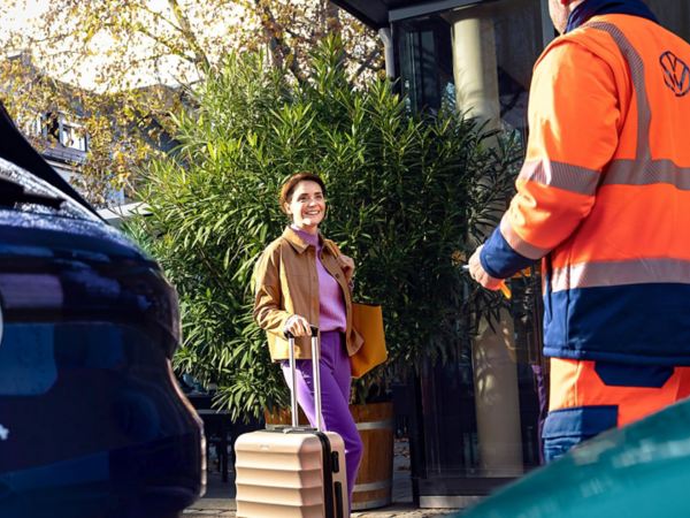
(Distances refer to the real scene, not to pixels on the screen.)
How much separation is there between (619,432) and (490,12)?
7386mm

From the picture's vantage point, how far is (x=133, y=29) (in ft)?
55.4

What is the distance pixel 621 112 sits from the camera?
279cm

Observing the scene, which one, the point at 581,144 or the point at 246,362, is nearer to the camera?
the point at 581,144

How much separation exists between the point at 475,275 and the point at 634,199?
1.61 ft

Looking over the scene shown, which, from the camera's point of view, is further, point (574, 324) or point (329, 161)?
point (329, 161)

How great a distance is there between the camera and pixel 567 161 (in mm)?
2735

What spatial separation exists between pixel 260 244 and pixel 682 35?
128 inches

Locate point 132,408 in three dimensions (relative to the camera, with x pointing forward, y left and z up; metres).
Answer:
(1.89, 0.37, -0.26)

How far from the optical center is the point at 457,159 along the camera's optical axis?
7.68 metres

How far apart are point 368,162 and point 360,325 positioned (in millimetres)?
1871

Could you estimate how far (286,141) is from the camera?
7636 mm

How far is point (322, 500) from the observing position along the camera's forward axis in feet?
16.0

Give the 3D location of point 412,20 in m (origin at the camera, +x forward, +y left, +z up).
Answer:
(8.15, -0.51, 1.79)

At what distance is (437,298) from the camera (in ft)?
25.0

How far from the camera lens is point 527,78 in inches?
314

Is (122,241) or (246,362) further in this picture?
(246,362)

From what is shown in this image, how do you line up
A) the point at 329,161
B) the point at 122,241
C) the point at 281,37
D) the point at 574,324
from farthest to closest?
the point at 281,37, the point at 329,161, the point at 574,324, the point at 122,241

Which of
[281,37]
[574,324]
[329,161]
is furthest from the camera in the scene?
[281,37]

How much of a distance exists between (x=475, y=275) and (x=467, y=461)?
199 inches

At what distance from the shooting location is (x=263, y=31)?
658 inches

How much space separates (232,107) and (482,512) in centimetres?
744

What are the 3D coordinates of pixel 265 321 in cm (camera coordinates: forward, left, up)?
(557, 41, -32)
